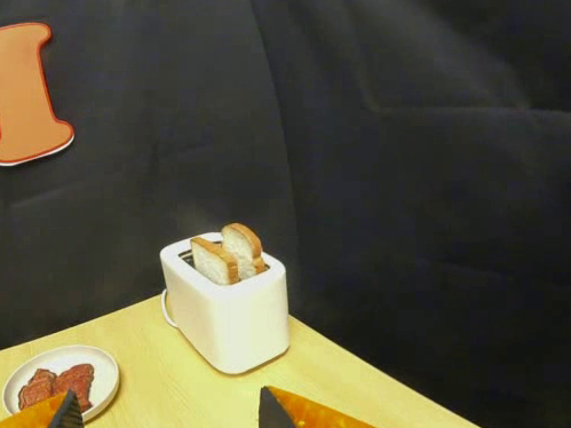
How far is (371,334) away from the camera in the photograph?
823 millimetres

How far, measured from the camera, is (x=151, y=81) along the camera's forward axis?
25.48 inches

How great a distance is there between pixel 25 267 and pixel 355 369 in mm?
617

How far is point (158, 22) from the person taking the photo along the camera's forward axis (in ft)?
2.046

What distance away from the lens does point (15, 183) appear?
520 mm

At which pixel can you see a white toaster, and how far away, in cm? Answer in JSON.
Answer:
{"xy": [225, 304], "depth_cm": 42.3}

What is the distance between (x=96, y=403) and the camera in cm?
39.7

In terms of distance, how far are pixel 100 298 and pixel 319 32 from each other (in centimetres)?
78.8

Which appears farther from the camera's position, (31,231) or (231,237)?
(31,231)

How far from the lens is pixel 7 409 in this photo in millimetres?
344

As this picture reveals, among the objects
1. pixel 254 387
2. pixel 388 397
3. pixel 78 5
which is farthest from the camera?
pixel 78 5

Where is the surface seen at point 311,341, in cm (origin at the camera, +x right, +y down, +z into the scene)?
(5.1, 21.8, 53.6)

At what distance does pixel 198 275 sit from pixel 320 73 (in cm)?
53.2

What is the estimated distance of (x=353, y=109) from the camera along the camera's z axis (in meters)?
0.706

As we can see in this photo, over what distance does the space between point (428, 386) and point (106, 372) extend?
28.02 inches

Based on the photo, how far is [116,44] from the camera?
582 mm

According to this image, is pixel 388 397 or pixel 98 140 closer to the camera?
pixel 388 397

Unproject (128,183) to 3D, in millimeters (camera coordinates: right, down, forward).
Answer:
(-302, -71, 665)
